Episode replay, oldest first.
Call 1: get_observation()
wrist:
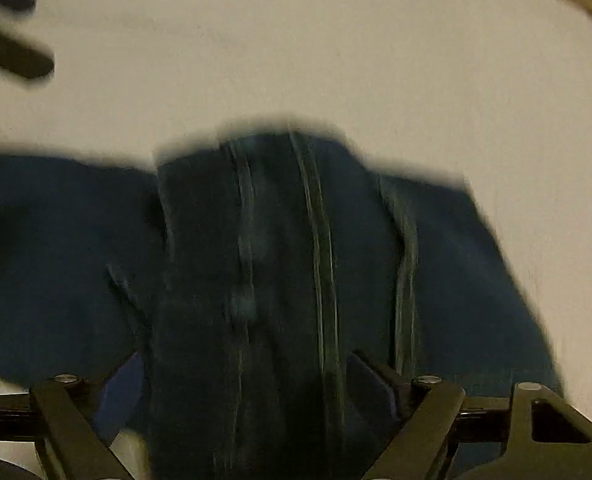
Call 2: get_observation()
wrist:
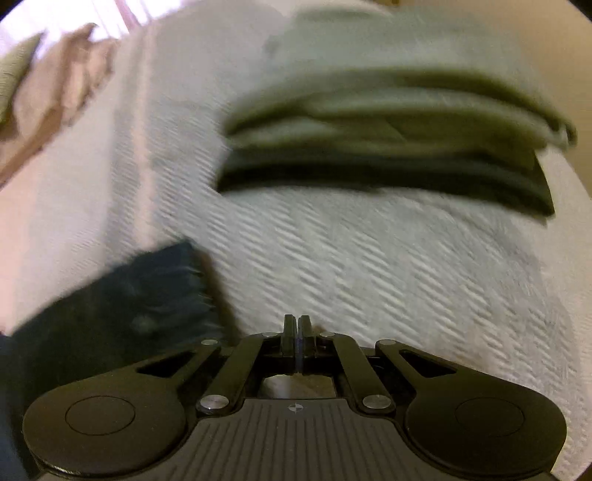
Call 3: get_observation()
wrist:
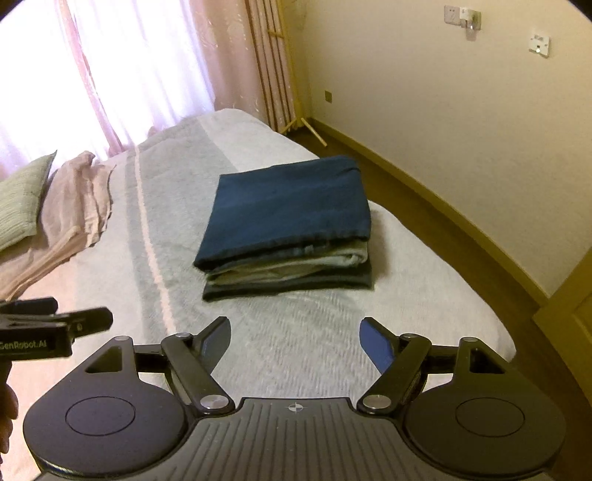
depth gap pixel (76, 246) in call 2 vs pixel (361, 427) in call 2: 192 mm
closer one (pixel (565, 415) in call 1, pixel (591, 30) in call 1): pixel (565, 415) in call 1
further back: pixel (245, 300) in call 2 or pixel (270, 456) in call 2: pixel (245, 300) in call 2
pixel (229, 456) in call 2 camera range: 41 mm
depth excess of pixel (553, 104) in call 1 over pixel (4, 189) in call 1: 153 mm
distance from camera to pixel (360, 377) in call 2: 68 mm
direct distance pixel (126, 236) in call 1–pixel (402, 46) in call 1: 304 mm
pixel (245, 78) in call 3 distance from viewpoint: 1559 mm
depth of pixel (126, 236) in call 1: 257 mm
